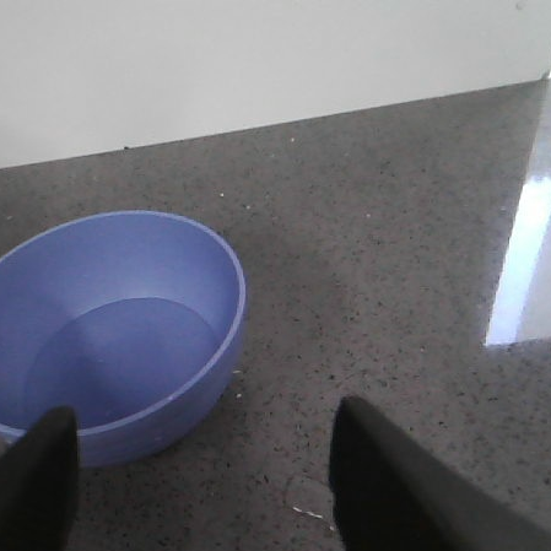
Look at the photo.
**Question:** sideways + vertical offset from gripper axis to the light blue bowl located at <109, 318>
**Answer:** 58mm to the left, 80mm down.

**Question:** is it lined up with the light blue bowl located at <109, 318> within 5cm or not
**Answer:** No.

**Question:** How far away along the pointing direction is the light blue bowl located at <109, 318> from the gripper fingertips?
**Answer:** 241mm.

